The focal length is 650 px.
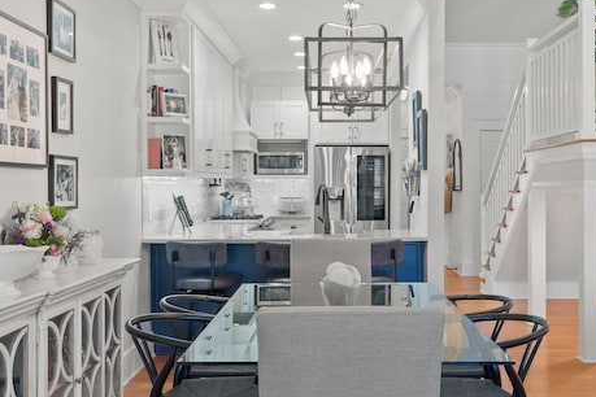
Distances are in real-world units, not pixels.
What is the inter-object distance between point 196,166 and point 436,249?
2.06m

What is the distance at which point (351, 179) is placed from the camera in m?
8.50

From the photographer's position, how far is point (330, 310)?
5.35ft

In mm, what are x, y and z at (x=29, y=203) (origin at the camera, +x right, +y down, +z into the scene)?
(-1257, 21, 3153)

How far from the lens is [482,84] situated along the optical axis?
887 centimetres

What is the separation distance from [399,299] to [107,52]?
2434mm

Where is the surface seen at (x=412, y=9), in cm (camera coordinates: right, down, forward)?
(96, -159, 544)

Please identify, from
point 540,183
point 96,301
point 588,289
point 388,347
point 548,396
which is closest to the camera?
point 388,347

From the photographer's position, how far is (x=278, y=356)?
1655mm

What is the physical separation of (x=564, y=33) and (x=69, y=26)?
149 inches

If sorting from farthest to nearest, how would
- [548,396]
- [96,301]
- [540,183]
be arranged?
[540,183]
[548,396]
[96,301]

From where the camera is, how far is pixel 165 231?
18.4 ft

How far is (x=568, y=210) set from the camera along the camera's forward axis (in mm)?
6349

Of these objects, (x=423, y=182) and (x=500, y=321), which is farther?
(x=423, y=182)

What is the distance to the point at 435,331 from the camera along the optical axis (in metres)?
1.63

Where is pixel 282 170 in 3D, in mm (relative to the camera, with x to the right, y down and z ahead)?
(-200, -366, 8573)

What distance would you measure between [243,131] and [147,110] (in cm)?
286

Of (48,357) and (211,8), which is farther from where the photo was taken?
(211,8)

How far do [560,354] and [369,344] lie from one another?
3.79 m

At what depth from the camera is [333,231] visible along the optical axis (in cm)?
741

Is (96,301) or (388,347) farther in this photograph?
(96,301)

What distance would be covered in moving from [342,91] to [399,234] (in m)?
2.47

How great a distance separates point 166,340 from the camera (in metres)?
2.49
